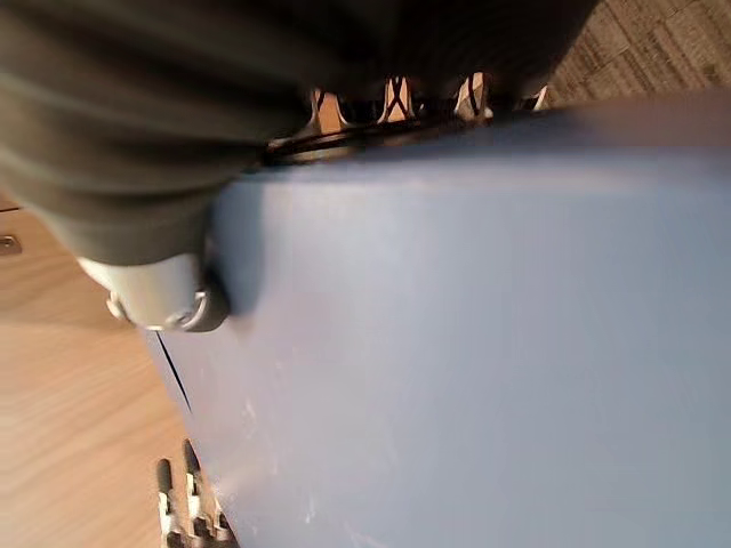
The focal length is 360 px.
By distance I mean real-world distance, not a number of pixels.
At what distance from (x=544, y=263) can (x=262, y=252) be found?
0.059 metres

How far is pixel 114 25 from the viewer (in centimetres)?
4.5

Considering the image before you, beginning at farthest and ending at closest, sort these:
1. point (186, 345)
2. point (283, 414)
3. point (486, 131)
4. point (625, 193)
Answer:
point (186, 345)
point (283, 414)
point (486, 131)
point (625, 193)

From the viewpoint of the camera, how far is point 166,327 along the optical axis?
0.100m

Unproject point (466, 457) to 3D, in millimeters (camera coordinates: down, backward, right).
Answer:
(28, -61, 20)

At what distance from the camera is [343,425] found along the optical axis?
8.6 centimetres

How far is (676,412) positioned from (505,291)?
0.067 ft

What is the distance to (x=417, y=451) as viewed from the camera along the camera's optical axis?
69 mm

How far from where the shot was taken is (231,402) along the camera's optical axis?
0.139 metres

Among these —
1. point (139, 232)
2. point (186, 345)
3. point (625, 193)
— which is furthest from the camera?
point (186, 345)

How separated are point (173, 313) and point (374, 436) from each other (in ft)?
0.199

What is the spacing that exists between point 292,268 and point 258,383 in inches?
2.10

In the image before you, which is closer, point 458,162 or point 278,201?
point 458,162

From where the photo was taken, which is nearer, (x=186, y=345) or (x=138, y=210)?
(x=138, y=210)

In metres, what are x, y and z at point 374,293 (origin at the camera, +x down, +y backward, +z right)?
(0.000, -0.062, 0.004)

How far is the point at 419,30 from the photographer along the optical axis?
0.060 m

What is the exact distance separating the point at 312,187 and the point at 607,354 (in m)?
0.049

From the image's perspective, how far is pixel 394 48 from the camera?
0.206 feet

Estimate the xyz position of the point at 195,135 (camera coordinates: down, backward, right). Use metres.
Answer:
(-0.026, -0.060, -0.025)

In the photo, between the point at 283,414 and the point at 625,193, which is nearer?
the point at 625,193

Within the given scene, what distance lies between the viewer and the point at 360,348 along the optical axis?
0.070 metres

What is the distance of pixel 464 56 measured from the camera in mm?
66
